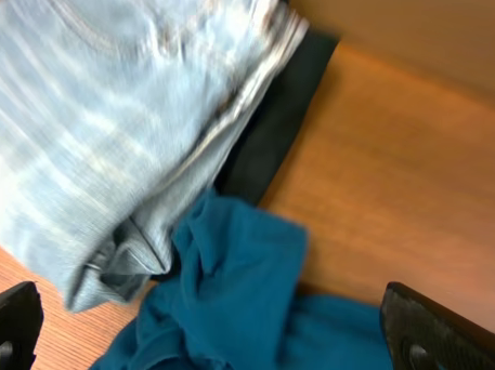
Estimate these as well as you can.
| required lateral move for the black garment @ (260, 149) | right |
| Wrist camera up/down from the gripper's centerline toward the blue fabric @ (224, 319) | down |
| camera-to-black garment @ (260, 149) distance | 27.3 centimeters |
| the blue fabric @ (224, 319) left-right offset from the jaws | right 0.8 centimeters |
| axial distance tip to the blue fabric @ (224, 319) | 10.5 centimeters |
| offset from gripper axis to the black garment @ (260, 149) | right 3.7 centimeters, down 3.0 centimeters |
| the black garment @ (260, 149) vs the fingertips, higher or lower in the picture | higher |
